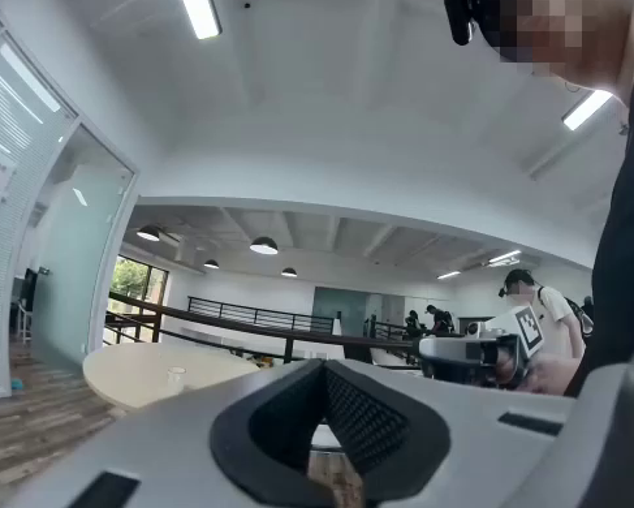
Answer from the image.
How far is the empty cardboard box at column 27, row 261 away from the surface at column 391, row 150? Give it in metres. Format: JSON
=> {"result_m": null}
distance camera the surface at column 387, row 155
Give it in metres. Format: JSON
=> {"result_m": 1.92}
Give me the depth of the surface at column 292, row 146. Give it in metres. Format: JSON
=> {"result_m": 1.94}
